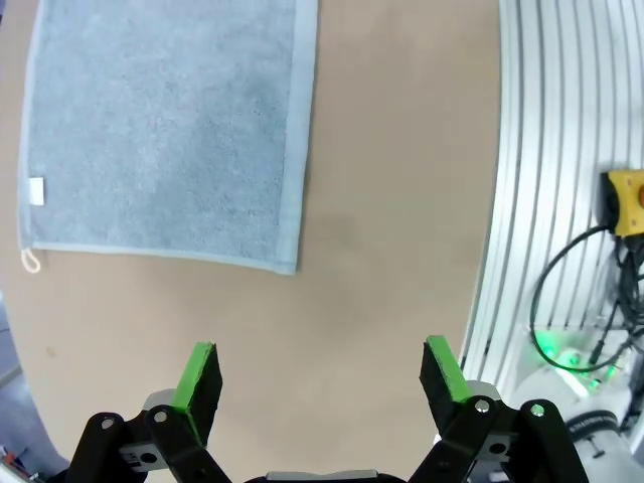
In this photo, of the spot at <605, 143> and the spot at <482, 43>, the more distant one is the spot at <605, 143>.
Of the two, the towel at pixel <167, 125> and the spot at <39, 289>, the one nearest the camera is the towel at pixel <167, 125>.
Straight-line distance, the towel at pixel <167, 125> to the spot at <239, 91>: 73 mm.
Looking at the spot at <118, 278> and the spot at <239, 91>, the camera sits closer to the spot at <239, 91>.
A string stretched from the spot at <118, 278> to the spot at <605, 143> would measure 609 mm.
